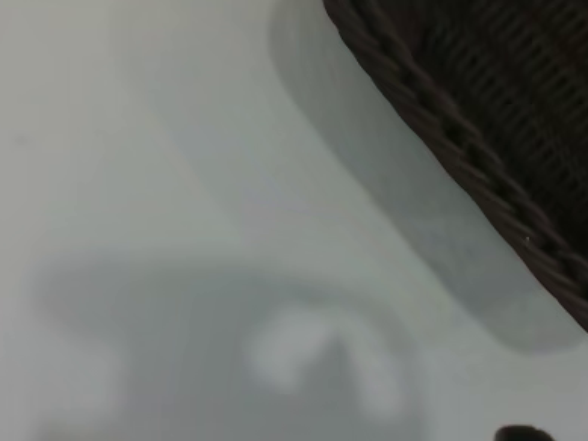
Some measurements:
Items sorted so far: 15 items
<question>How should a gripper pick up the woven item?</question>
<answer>Grip it gently by its thick braided edge and lift slowly so the weave isn't crushed.</answer>
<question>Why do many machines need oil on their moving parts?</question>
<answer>Oil reduces friction, so the parts move smoothly and wear out more slowly.</answer>
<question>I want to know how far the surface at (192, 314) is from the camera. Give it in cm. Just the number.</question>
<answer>39.1</answer>
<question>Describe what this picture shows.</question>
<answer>Part of a dark brown woven basket sits at the upper right over a pale surface with soft shadows, and a small dark shape shows at the bottom edge.</answer>
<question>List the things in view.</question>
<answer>dark woven basket, pale surface, shadows, small dark object</answer>
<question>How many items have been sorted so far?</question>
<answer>15 items</answer>
